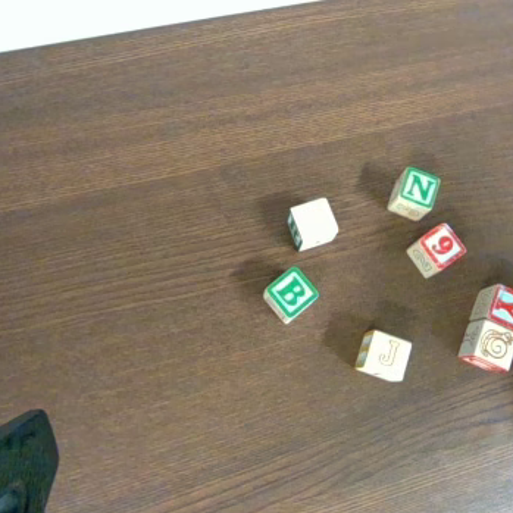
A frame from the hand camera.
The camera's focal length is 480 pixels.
**In the camera image, which side of the hand is the pale outlined cube near (x=413, y=196) on: right or left?
A. left B. right**
B.

**Moving the pale block near (x=312, y=222) toward the pale outlined cube near (x=413, y=196): is that a move to the left or to the right in this view?
A. left B. right**
B.

